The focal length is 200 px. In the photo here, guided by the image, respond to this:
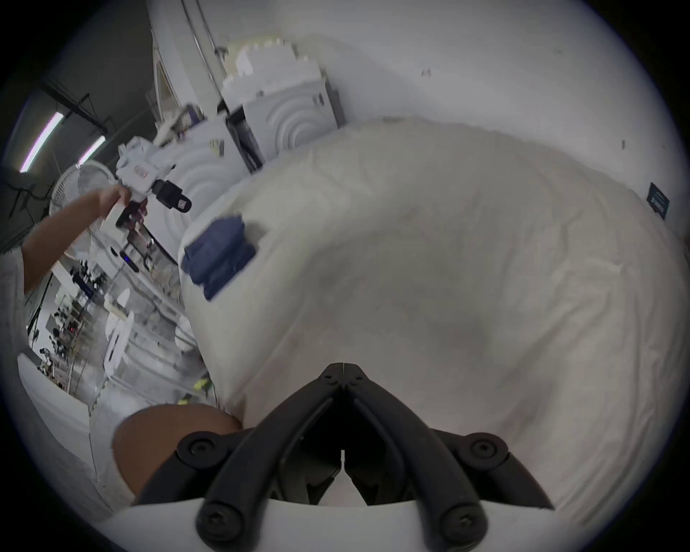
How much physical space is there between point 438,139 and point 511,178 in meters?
0.31

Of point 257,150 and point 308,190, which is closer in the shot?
point 308,190

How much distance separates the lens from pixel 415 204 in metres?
0.31

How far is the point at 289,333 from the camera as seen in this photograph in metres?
0.23

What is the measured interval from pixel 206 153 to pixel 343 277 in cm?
91.3

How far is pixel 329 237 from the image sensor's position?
12.49 inches

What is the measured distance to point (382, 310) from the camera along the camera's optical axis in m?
0.22

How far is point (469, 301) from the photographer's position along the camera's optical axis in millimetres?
190

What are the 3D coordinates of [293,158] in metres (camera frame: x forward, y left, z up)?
(0.701, 0.205, 0.463)

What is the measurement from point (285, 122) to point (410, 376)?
46.81 inches

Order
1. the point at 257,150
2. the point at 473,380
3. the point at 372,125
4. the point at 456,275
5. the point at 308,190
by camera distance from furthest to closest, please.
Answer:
the point at 257,150
the point at 372,125
the point at 308,190
the point at 456,275
the point at 473,380

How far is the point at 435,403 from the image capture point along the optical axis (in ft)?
0.47

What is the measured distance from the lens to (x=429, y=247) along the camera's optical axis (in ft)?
0.82

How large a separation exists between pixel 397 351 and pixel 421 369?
0.097 ft

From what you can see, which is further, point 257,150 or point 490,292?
point 257,150

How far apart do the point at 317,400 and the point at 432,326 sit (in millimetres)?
156

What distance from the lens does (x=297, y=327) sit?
0.763ft

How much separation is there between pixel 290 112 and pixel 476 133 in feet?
2.94

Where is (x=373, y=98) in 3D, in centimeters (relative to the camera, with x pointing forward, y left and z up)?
(88.1, -16.5, 102.9)

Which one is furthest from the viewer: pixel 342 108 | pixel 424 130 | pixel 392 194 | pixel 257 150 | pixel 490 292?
pixel 342 108

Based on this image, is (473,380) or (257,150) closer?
(473,380)

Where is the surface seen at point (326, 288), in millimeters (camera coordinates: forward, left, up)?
(257, 24, -15)

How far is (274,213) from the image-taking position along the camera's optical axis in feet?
1.42
